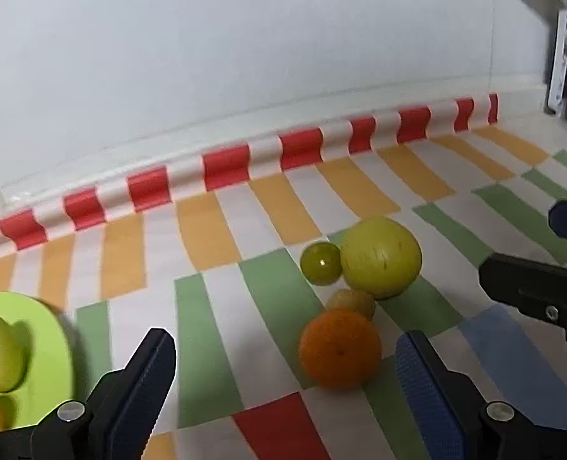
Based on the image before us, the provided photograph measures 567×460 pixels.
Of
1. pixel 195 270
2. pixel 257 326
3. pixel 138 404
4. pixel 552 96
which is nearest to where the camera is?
pixel 138 404

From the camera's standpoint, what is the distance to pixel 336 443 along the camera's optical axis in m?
0.164

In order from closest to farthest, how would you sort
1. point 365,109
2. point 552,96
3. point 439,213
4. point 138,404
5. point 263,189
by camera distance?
point 138,404
point 439,213
point 263,189
point 365,109
point 552,96

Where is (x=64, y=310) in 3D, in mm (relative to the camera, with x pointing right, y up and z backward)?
(-163, -59, -251)

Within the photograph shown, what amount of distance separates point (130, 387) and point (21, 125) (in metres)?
0.311

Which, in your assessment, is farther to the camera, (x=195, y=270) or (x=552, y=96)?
(x=552, y=96)

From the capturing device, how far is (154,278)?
272 millimetres

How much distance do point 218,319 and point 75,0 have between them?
278mm

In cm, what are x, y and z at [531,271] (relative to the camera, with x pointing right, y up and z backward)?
(8.2, -1.4, -10.9)

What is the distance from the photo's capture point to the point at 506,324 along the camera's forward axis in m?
0.205

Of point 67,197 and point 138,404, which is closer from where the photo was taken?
point 138,404

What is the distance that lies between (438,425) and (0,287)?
35.5 centimetres

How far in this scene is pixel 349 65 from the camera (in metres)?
0.366

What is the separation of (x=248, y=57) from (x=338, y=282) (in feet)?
0.718

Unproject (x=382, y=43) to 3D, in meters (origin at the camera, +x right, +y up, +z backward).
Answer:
(0.103, 0.195, -0.363)

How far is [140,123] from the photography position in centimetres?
32.8

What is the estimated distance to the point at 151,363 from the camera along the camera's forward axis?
96 millimetres

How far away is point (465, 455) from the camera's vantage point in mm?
62

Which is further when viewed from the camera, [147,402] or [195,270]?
[195,270]

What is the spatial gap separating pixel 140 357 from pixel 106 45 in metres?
0.286

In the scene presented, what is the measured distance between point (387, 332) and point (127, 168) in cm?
26.5

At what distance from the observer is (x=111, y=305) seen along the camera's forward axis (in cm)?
25.2

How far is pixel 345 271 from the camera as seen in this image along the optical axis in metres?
0.227
